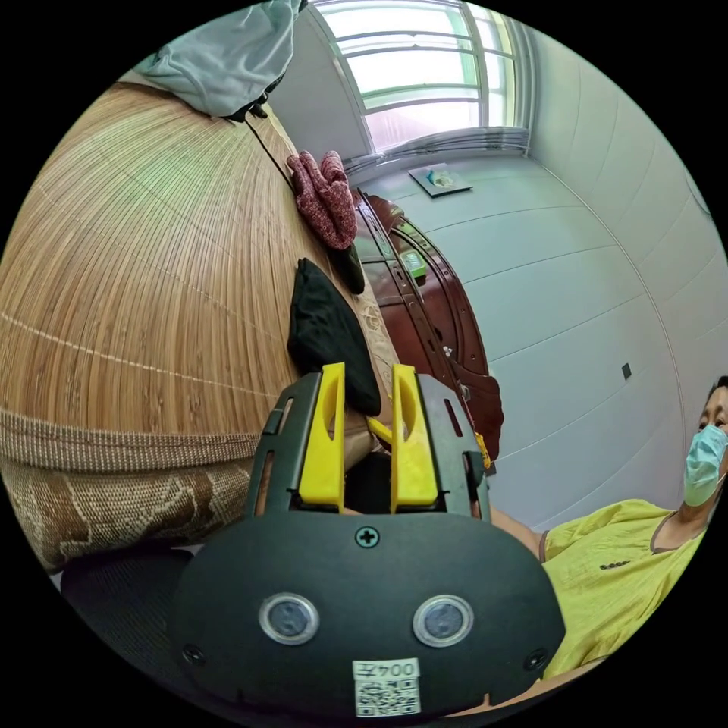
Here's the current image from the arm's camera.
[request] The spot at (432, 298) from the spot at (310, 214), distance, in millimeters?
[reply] Roughly 1079 millimeters.
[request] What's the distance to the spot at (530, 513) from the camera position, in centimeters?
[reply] Roughly 103.5 centimeters.
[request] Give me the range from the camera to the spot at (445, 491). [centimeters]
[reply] Roughly 6.2 centimeters.
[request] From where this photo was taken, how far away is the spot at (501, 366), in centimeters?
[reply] Roughly 131.2 centimeters.
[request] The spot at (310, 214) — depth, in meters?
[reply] Roughly 0.624 meters.
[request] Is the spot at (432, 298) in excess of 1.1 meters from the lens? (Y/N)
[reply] Y.
